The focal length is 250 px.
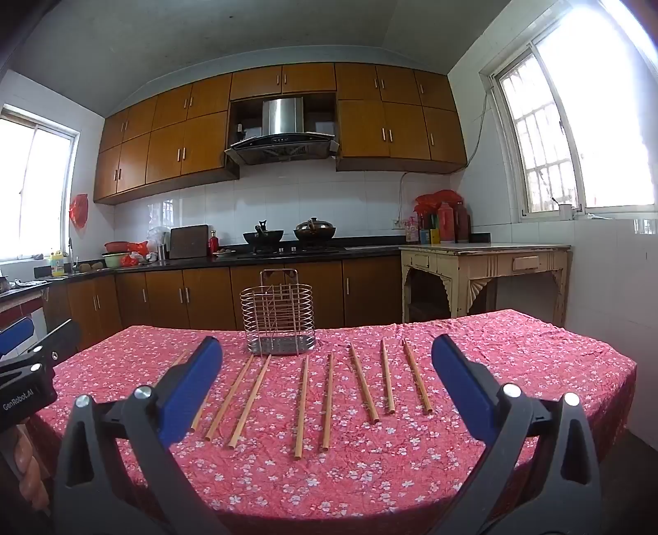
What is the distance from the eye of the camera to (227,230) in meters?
2.150

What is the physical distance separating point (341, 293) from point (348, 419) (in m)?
1.393

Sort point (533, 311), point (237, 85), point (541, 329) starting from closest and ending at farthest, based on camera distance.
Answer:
point (541, 329) < point (533, 311) < point (237, 85)

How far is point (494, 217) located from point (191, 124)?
2.585 m

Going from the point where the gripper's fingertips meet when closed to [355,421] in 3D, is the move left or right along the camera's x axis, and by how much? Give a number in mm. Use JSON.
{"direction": "right", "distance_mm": 34}

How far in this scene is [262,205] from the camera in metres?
2.150

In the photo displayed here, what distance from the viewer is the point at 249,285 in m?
1.639

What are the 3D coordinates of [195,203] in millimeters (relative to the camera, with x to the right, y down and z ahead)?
(-1269, -613, 2115)

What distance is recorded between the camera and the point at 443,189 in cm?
214.3

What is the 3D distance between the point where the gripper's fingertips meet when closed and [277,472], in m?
0.192

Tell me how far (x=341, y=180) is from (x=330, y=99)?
0.757 m

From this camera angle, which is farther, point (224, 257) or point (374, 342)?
point (224, 257)

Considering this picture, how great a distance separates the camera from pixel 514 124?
4.165 feet

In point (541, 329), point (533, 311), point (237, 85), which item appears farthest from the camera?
point (237, 85)

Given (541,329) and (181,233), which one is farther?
(181,233)

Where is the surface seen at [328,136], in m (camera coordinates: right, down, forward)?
(0.002, -0.977, 1.690)

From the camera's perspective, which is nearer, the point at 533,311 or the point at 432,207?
the point at 533,311

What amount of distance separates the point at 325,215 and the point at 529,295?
1761 millimetres

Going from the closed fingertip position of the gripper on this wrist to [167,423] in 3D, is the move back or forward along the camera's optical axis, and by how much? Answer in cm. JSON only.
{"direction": "back", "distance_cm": 7.2}

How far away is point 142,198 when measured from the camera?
207.2cm

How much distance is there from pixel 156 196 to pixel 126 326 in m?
1.321

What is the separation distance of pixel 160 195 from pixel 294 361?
2.484 metres

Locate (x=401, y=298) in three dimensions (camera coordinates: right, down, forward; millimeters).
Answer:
(506, 207, 1704)

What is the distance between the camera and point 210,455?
20.4 centimetres

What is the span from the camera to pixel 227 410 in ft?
0.974

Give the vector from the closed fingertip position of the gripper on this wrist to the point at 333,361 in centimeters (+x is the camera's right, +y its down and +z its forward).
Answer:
(0.8, 14.1, 33.0)

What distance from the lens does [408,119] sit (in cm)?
177.3
